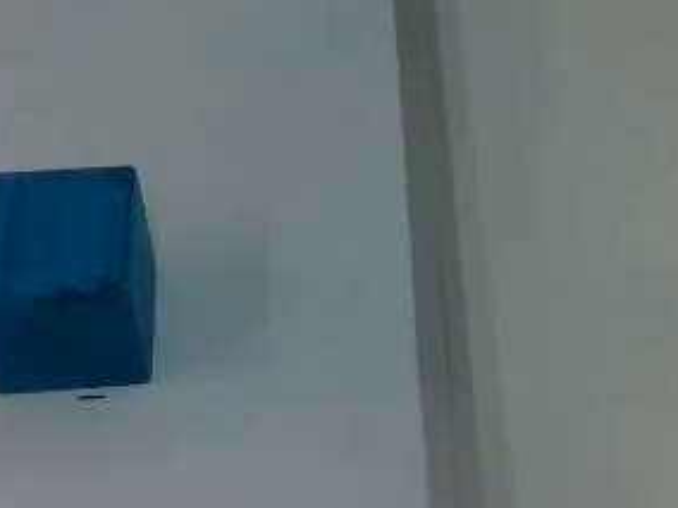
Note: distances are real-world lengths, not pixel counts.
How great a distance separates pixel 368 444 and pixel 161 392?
0.068 meters

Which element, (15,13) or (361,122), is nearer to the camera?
(361,122)

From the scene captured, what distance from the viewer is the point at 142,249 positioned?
456mm

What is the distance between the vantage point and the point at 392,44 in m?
0.557

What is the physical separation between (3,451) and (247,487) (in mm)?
76

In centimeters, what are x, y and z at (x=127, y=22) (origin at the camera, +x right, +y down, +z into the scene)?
(-8.2, -9.1, 57.3)

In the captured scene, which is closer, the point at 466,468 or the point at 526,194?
the point at 466,468

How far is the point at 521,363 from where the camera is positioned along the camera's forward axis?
18.11 inches

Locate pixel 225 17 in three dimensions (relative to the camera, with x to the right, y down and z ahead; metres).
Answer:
(-0.044, -0.093, 0.572)

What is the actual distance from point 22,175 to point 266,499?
12.4 centimetres

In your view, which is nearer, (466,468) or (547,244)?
(466,468)

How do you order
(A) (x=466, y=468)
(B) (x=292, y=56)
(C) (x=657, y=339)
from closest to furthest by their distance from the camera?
(A) (x=466, y=468)
(C) (x=657, y=339)
(B) (x=292, y=56)

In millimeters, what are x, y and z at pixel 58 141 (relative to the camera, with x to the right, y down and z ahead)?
(-101, -41, 532)

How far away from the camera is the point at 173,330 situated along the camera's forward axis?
47.2 centimetres

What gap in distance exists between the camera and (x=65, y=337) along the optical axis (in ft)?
1.421

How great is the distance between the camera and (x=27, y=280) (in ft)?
1.385

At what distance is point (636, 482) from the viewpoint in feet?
1.408

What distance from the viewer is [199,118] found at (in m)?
0.536

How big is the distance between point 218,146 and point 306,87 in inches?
1.71

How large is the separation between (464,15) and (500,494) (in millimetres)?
219

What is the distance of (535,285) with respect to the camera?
481 millimetres

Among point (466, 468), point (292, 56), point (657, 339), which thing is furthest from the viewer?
point (292, 56)

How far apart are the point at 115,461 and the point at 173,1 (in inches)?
8.44
